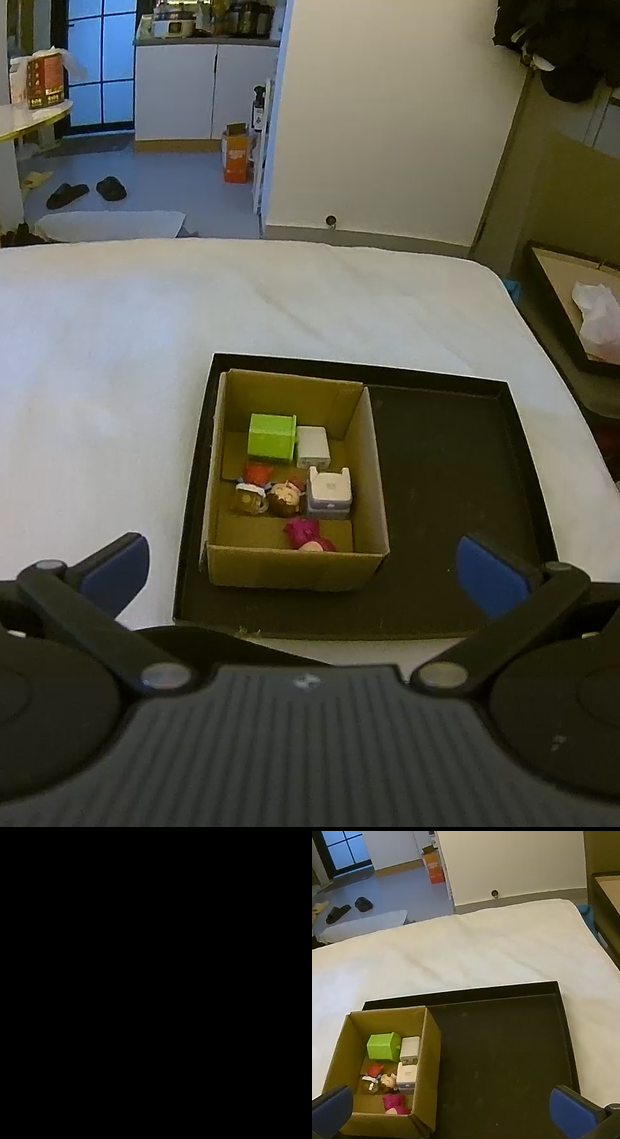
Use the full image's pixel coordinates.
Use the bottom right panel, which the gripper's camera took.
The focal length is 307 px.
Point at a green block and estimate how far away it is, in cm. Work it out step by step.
Location: (383, 1047)
Edge pixels: (366, 1044), (400, 1047)
Apparent size = √((400 − 366)² + (1047 − 1044)²) = 34 px
Actual size ≈ 6.1 cm
Distance from the camera = focal length × actual size ÷ apparent size = 307 × 6.1 ÷ 34 = 55.1 cm
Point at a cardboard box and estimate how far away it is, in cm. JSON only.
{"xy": [429, 1055], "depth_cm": 47.7}
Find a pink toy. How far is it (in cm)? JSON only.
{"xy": [395, 1103], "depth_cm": 46.7}
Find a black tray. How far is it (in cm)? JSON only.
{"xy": [503, 1063], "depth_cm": 51.5}
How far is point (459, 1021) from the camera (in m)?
0.602
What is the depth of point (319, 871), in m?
3.040
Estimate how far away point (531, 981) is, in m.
0.642
